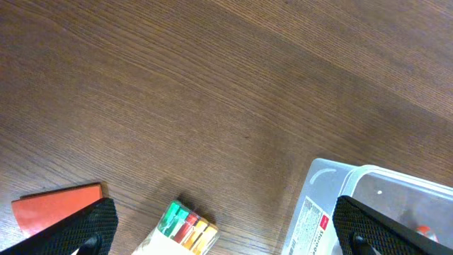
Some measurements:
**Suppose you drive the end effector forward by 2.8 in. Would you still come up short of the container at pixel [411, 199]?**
Yes.

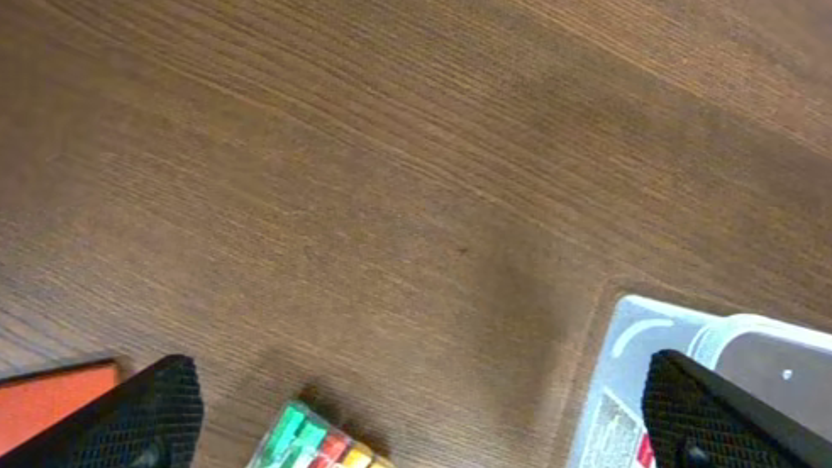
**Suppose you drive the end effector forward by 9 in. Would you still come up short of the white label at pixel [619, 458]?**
No.

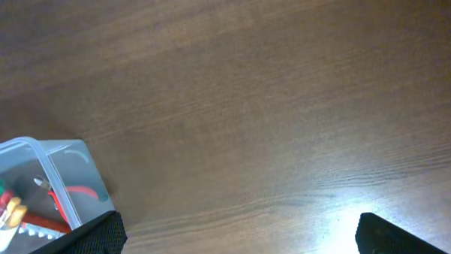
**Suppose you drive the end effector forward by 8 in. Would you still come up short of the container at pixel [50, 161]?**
No.

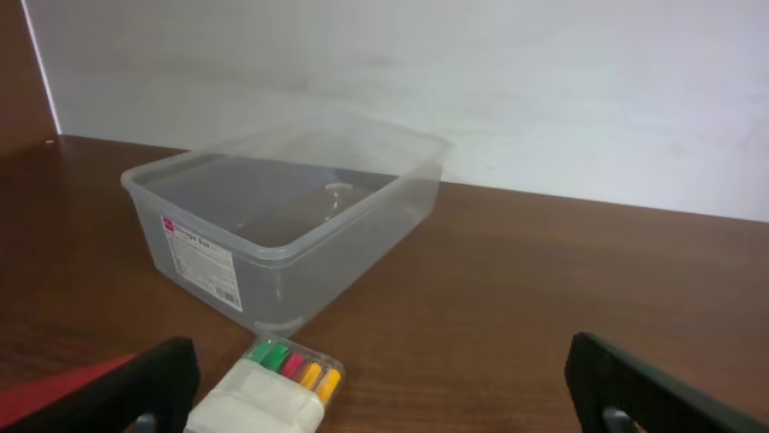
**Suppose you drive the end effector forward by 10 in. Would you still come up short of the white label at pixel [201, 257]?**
No.

